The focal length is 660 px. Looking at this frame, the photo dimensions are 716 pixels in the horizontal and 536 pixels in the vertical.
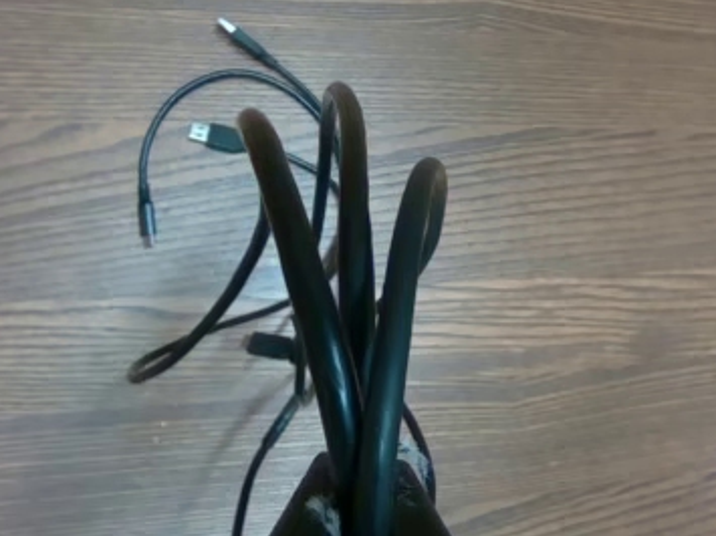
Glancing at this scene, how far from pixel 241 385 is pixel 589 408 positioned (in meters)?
0.267

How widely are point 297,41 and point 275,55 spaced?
0.020m

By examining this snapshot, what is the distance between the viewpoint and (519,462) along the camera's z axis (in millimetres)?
490

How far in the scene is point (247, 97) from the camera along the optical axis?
1.534ft

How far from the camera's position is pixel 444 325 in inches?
19.13

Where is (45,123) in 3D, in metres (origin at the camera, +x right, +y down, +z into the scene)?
(-0.208, -0.096, 0.438)

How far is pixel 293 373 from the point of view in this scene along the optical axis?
18.08 inches

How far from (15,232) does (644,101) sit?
1.606 feet

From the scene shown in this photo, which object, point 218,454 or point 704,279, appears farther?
point 704,279

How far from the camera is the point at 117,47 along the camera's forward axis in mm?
452

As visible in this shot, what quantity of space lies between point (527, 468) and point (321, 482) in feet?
1.465

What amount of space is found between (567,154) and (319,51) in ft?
0.693

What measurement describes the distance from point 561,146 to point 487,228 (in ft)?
0.313

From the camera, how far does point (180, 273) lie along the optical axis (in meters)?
0.448

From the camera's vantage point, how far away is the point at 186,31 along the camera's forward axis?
1.517 ft

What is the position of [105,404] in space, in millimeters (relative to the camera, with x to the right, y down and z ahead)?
(-164, 89, 432)

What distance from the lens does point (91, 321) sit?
0.434 metres

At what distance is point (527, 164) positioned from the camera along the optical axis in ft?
1.676

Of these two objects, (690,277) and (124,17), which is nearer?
(124,17)

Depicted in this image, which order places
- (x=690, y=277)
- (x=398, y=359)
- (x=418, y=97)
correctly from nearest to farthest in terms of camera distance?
(x=398, y=359)
(x=418, y=97)
(x=690, y=277)

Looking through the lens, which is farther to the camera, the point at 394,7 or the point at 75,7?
the point at 394,7

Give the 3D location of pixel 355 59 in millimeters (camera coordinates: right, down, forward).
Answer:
(-1, -156, 488)

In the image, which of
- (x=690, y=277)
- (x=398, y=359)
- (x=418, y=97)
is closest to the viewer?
(x=398, y=359)
